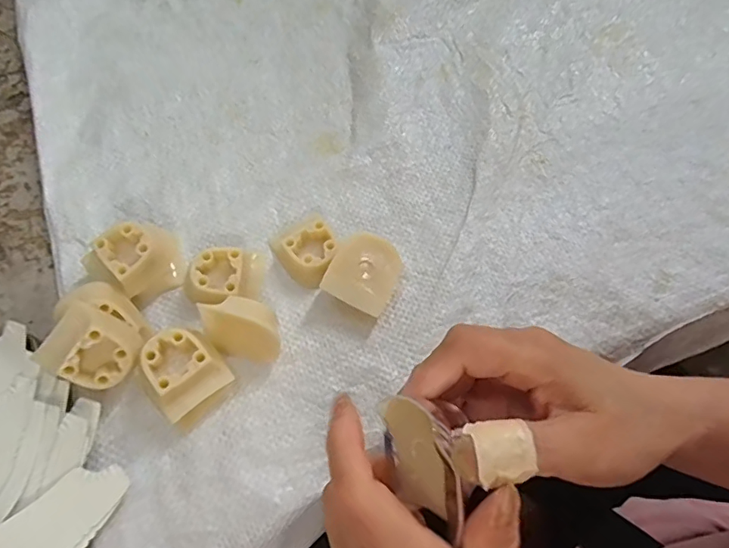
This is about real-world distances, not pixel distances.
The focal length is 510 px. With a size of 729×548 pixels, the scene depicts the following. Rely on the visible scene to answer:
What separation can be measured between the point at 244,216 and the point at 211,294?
63 millimetres

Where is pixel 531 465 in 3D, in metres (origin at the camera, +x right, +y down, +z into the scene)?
(0.059, 0.068, 0.180)

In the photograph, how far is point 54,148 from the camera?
0.34m

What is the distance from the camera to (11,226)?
33.0 cm

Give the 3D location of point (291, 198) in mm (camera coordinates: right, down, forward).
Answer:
(-48, -50, 338)

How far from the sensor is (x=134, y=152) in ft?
1.15

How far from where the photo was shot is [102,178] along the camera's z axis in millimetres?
342

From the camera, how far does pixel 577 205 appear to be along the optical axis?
343mm

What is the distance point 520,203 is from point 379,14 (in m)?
0.19

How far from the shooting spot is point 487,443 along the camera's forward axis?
0.18m

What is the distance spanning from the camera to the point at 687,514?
1.116ft

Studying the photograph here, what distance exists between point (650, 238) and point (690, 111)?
11.8 cm

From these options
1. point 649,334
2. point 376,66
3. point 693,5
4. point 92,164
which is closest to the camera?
point 649,334

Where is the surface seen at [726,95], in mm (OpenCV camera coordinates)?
(271, -134, 382)

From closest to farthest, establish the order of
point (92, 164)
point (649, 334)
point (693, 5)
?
point (649, 334), point (92, 164), point (693, 5)

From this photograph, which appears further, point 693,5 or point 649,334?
point 693,5

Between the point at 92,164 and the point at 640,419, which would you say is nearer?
the point at 640,419

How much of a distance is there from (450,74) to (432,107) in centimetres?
3.5

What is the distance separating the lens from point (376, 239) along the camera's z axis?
30.7 centimetres

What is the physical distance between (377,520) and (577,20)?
1.334ft

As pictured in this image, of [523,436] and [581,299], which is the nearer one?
[523,436]

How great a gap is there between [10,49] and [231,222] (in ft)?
0.78

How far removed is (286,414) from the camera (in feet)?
0.92
